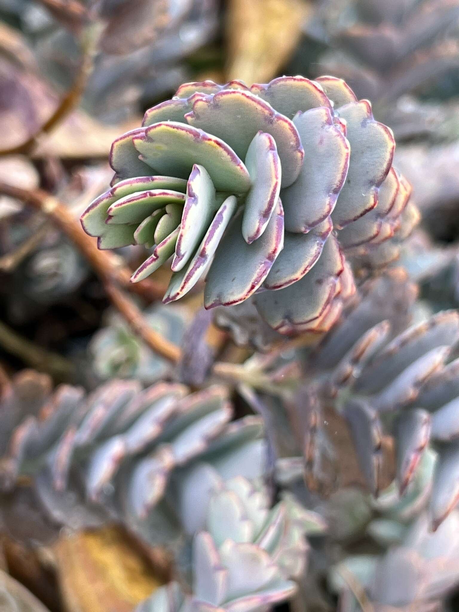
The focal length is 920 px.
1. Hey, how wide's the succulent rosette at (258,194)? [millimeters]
57 millimeters.
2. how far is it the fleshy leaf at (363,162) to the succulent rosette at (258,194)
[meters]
0.023 meters.
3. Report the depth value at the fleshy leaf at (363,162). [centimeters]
17.5 centimeters.
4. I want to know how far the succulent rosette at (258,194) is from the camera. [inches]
6.5 inches.
